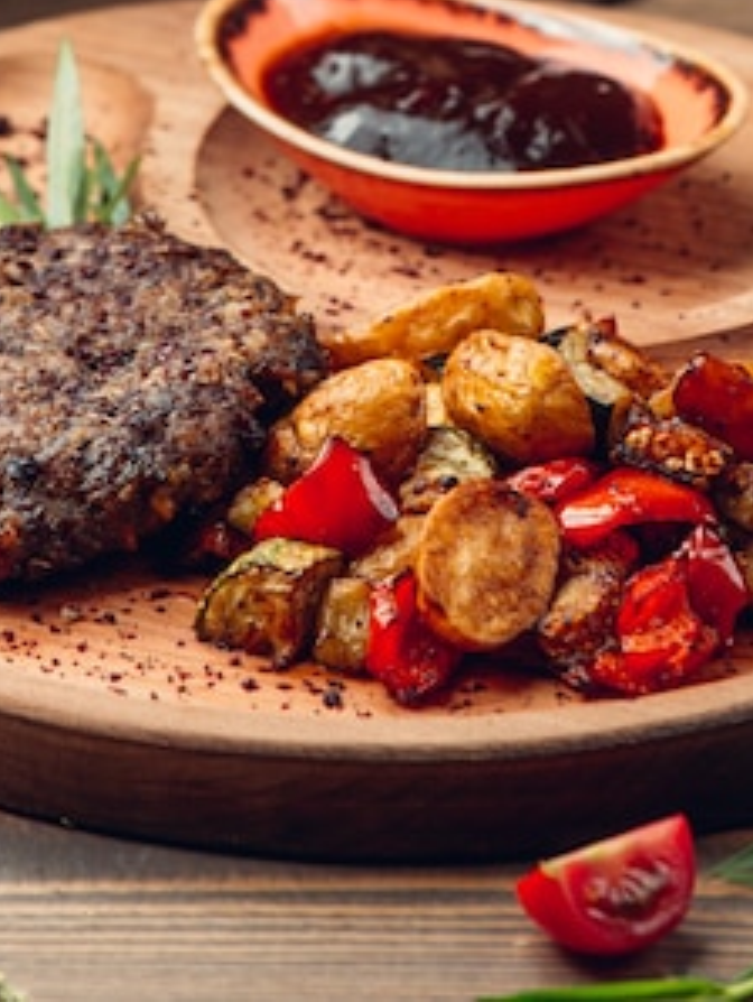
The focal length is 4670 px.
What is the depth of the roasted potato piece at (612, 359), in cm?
89.6
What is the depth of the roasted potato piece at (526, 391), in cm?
88.1
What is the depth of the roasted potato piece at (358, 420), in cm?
88.3
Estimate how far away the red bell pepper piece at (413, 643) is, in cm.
84.7
